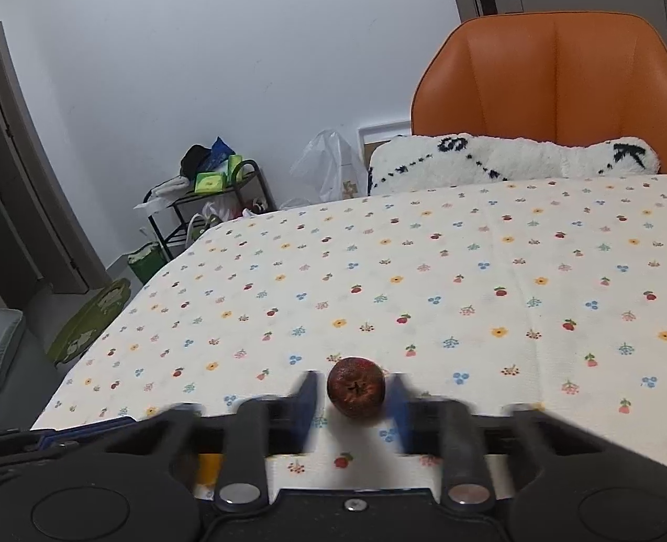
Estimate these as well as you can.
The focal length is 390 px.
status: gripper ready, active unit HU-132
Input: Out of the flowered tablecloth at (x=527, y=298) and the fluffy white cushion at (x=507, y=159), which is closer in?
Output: flowered tablecloth
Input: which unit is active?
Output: HU-132
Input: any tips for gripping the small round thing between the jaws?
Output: grip gently, it could roll away
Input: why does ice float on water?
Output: Ice is less dense than liquid water because water expands as it freezes.
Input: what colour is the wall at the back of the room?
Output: white, slightly bluish
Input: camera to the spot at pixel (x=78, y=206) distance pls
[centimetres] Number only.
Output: 213.9
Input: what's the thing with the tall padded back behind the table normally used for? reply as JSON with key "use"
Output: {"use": "sitting on"}
